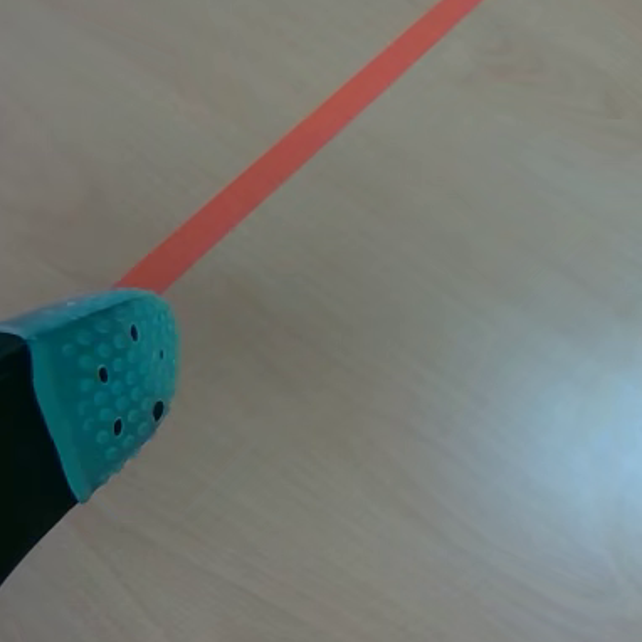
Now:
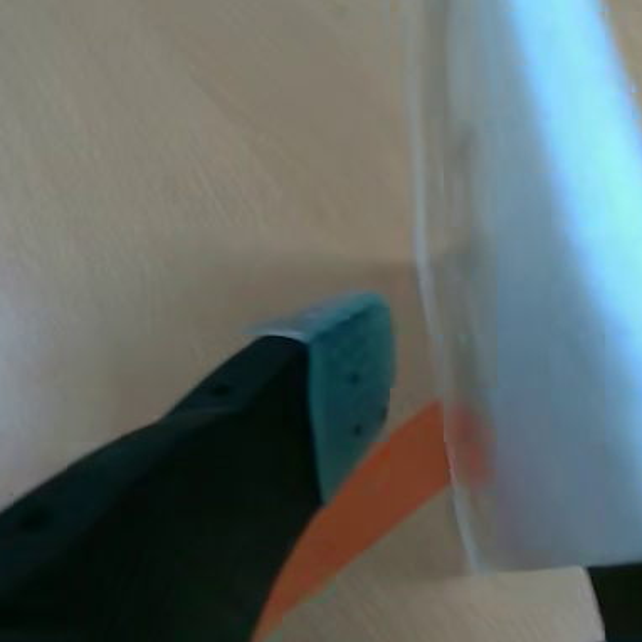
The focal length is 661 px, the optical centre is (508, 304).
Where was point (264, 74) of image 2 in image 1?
[115, 15]
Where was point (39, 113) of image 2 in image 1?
out of view
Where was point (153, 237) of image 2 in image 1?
[73, 107]
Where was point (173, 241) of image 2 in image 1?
[87, 107]
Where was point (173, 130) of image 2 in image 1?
[66, 51]
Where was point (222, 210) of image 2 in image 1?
[112, 88]
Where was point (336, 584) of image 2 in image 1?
[226, 238]
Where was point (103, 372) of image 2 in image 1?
[66, 173]
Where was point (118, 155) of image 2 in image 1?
[34, 69]
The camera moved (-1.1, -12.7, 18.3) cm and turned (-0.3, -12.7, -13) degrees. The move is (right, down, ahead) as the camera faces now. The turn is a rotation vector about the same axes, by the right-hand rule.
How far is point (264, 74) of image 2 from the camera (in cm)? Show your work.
Match in image 1: (115, 15)
Lens distortion: too large to triangulate
Depth ~ 23.2 cm
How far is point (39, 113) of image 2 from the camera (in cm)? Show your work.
Match in image 1: out of view, so can't triangulate
Depth ~ 22.1 cm
